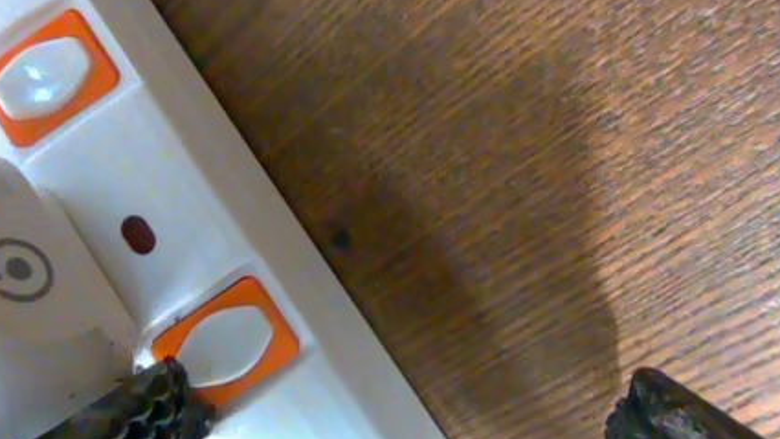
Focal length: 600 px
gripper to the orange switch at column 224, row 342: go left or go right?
left
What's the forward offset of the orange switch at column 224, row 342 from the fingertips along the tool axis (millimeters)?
5 millimeters
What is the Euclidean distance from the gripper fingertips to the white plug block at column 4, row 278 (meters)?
0.059 meters
